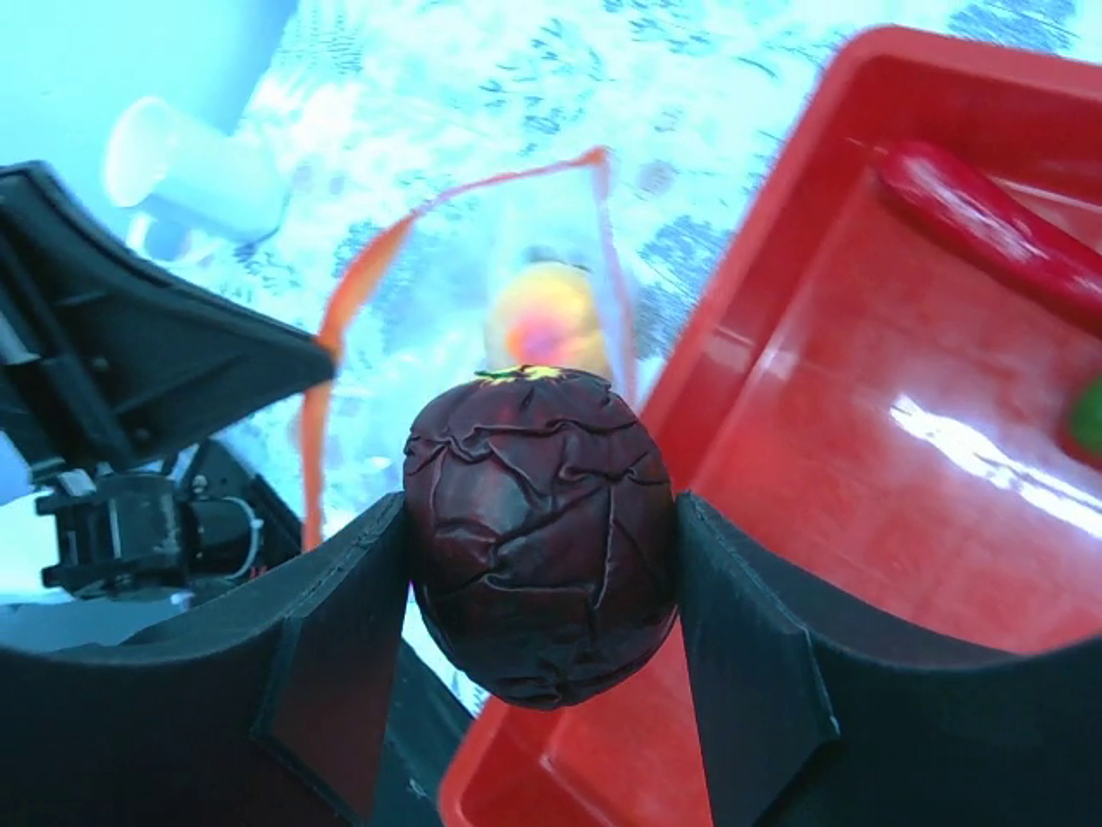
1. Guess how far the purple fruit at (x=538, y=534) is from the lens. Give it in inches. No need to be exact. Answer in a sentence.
In camera coordinates, the purple fruit at (x=538, y=534) has a depth of 5 in.
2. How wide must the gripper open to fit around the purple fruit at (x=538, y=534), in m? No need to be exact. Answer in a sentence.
The span of the purple fruit at (x=538, y=534) from edge to edge is 0.05 m.
